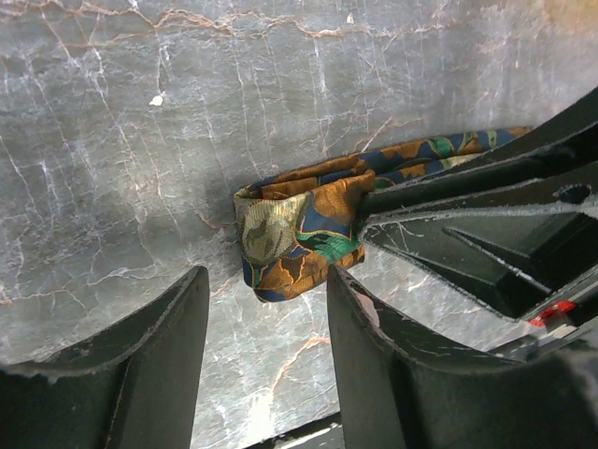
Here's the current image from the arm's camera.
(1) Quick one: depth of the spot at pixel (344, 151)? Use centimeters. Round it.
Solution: 21 cm from the camera.
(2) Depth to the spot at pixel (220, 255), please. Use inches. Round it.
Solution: Approximately 7 in.
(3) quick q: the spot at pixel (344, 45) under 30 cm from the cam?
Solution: yes
